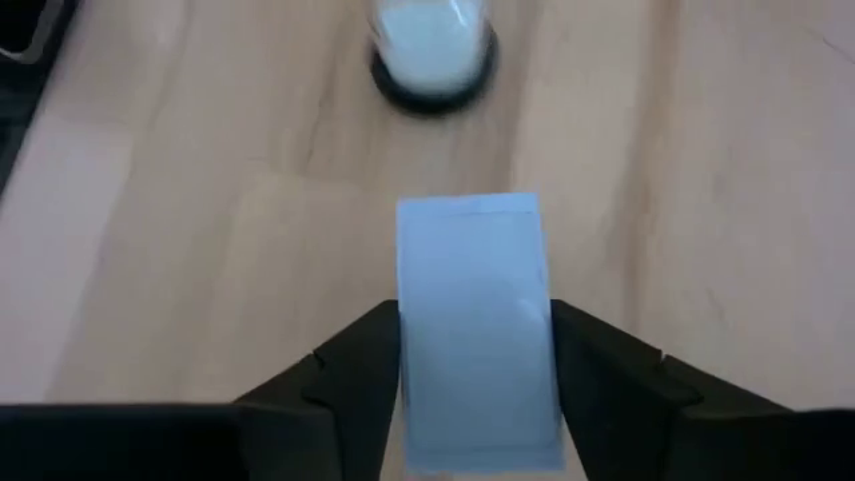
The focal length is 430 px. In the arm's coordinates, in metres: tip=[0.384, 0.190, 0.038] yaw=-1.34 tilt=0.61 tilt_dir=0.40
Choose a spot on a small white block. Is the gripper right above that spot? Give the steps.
Small white block: pixel (474, 321)
Spot straight below the gripper: (472, 314)
Offset right in the picture ≈ 0.001 m
Offset up in the picture ≈ -0.002 m
Picture right, in the arm's axes = (cos(yaw), sin(yaw)) = (cos(-1.34), sin(-1.34)) = (0.229, -0.973)
Picture up, in the arm's axes = (-sin(yaw), cos(yaw)) = (0.973, 0.229)
Move = offset right · picture right + offset up · picture up = 0.001 · (0.229, -0.973) + (-0.002) · (0.973, 0.229) = (-0.002, -0.001) m
Goal = tip + move = (0.384, 0.190) + (-0.002, -0.001) = (0.382, 0.189) m
Length of the move = √((-0.002)² + (-0.001)²) = 0.002 m
Lined up (within 0.02 m)? 0.002 < 0.02, so yes
